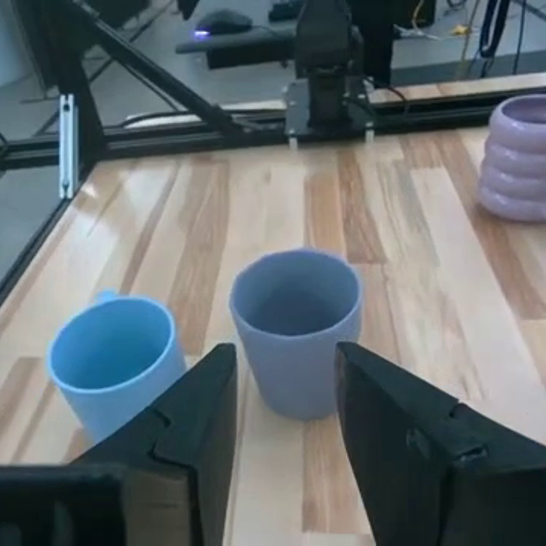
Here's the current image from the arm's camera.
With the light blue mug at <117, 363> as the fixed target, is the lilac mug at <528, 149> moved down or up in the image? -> down
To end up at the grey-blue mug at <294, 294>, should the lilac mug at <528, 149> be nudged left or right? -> left
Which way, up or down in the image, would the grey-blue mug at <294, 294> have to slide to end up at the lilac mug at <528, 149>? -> up
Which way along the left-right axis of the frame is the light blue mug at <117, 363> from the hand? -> left
